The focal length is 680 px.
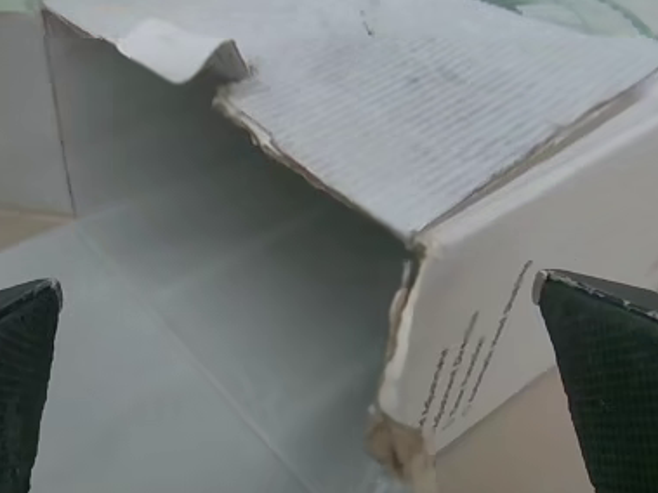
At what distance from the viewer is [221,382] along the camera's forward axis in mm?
193

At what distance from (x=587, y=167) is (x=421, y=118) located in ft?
0.112

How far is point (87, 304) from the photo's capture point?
211 mm

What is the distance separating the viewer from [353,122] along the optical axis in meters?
0.145

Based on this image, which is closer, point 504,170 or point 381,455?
point 381,455

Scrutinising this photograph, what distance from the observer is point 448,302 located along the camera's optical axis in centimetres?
12.9

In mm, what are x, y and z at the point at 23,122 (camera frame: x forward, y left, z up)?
(215, 102, 41)

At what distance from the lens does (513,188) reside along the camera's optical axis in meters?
0.131

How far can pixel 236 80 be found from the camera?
0.153m

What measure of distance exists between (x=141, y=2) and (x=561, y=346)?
0.148 metres

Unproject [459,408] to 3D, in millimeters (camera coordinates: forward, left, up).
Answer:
(171, -31, -40)

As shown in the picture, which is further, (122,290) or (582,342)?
(122,290)

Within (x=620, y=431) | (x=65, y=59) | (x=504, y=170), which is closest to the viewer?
(x=620, y=431)

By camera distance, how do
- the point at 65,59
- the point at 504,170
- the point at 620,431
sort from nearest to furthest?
the point at 620,431 < the point at 504,170 < the point at 65,59

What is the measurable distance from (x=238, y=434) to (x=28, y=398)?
0.104 meters

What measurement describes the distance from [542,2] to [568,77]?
0.067 meters

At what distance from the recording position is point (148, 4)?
18.5 centimetres

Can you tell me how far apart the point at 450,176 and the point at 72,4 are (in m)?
0.124

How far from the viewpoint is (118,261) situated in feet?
0.747

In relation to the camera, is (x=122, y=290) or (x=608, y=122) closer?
(x=608, y=122)

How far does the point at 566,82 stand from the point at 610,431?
9.6cm

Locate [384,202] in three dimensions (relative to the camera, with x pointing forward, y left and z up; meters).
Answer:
(0.124, -0.010, 0.008)

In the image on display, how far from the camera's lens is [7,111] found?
0.213 m
